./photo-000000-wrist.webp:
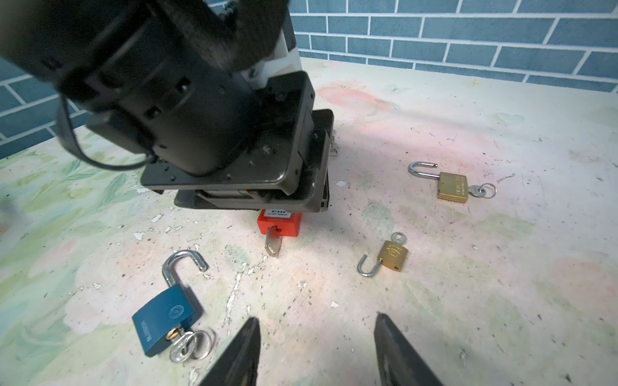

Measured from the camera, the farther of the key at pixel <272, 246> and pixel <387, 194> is pixel <387, 194>.
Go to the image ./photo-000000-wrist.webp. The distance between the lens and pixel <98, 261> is 225mm.
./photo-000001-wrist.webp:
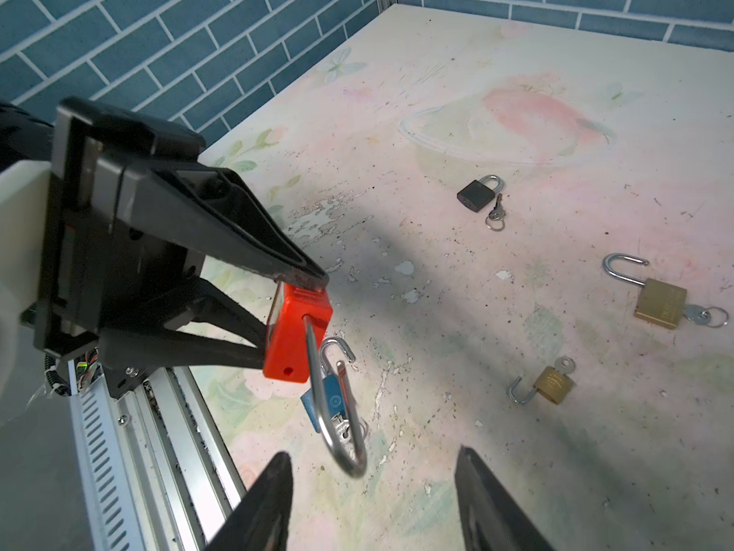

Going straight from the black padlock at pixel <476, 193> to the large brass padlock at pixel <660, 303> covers 191mm.
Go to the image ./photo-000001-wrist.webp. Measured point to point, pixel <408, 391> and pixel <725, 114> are 444mm apart.
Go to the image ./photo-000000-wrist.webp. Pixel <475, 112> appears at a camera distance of 352mm.
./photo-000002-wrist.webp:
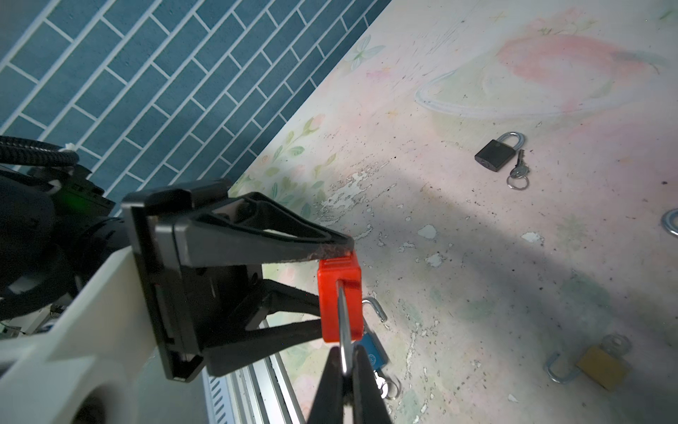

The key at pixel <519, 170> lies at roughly 269mm from the camera.
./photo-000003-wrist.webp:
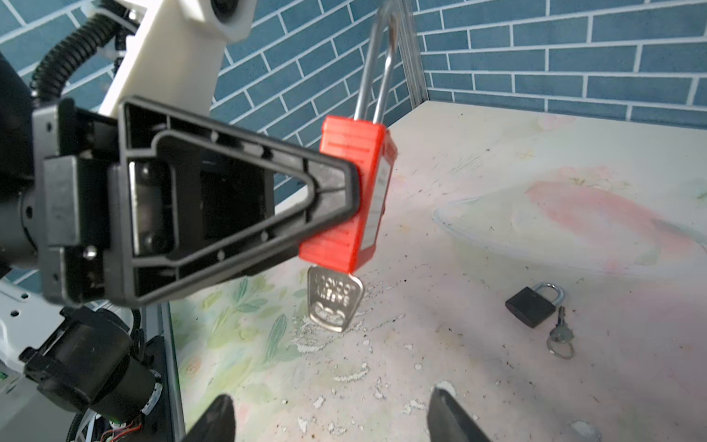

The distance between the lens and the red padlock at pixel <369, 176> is 100mm.
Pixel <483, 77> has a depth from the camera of 691mm.
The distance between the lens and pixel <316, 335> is 390mm.
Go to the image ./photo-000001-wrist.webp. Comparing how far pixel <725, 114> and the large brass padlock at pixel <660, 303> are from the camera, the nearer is the large brass padlock at pixel <660, 303>.
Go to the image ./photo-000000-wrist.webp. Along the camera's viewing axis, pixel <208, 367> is 155mm out.
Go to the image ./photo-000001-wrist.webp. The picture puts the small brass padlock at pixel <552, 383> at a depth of 243mm.
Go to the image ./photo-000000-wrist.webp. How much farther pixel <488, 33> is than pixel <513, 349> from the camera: 276mm.
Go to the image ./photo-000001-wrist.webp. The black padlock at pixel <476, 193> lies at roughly 361mm from the camera.
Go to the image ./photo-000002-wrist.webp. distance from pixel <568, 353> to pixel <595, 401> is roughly 30mm
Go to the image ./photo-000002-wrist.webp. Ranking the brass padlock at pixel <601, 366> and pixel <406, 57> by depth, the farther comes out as pixel <406, 57>.
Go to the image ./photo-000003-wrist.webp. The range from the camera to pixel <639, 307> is 305mm.
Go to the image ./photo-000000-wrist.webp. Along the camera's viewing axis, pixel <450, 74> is 463mm out.
